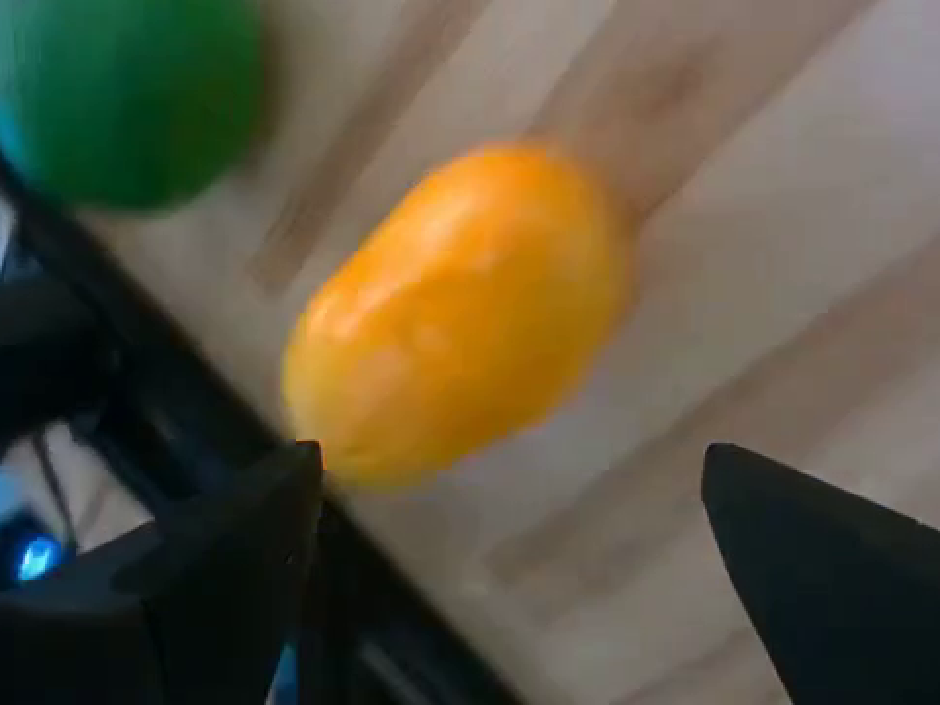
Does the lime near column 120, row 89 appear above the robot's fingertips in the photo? Yes.
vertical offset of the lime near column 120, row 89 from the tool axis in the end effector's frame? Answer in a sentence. Measured in the wrist cam image, the lime near column 120, row 89's vertical distance from the end effector's aim line is 0.067m up.
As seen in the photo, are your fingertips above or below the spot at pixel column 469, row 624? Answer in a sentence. In the photo, the fingertips are above the spot at pixel column 469, row 624.
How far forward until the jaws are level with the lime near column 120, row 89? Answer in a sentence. In the gripper's forward direction, the gap from the tips to the lime near column 120, row 89 measures 0.113m.
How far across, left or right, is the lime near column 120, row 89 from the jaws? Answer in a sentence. I need to move sideways to line up with the lime near column 120, row 89, and the move is 0.114m to the left.
